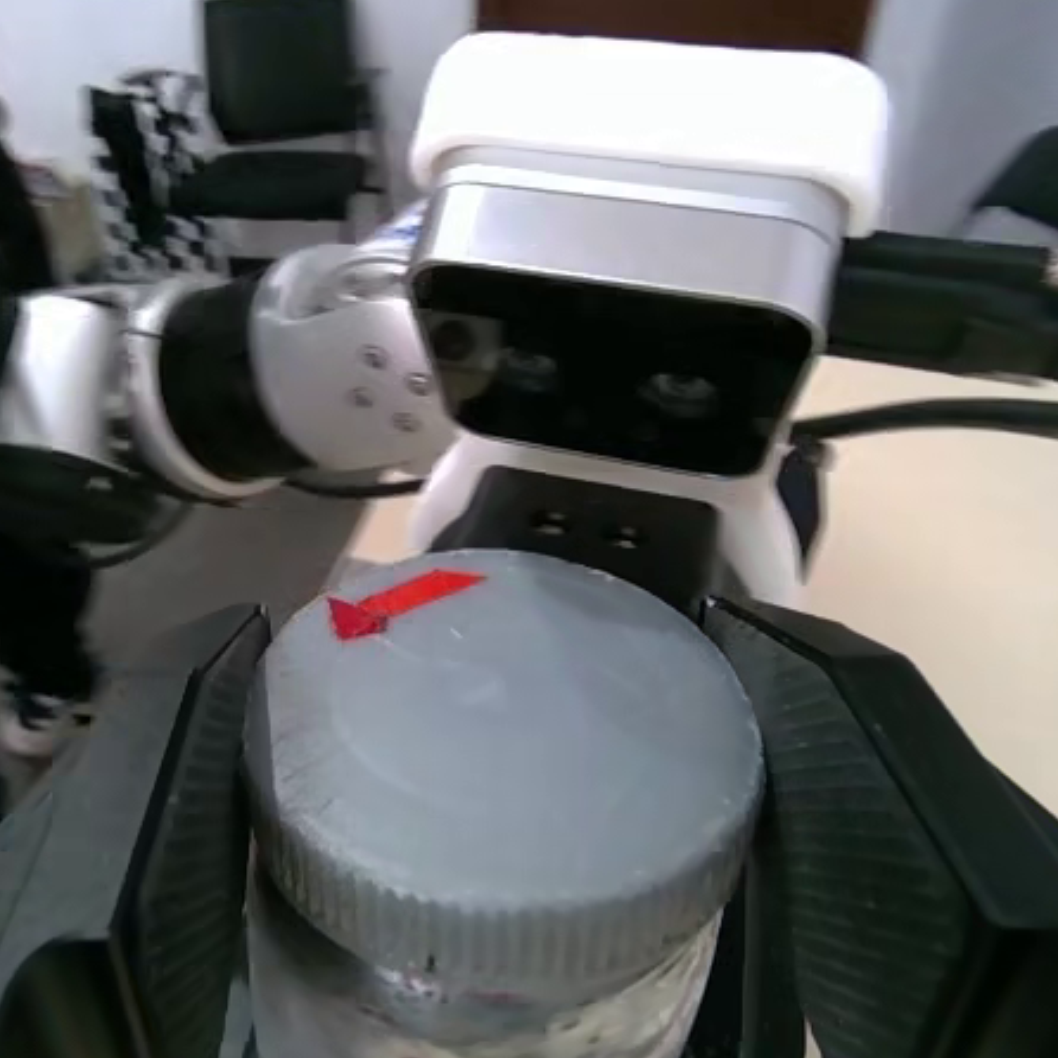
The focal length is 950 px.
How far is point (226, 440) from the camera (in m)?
0.265
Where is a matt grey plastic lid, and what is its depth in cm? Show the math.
Position in the image: (499, 738)
Endpoints: (250, 734), (758, 800)
Span in pixels = sqrt((758 - 250)^2 + (800 - 734)^2) = 512 px
Physical span ≈ 4.4 cm
Depth = focal length * physical span / span in pixels = 950 * 4.4 / 512 = 8.2 cm
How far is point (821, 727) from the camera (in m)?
0.076
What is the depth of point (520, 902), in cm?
6.9
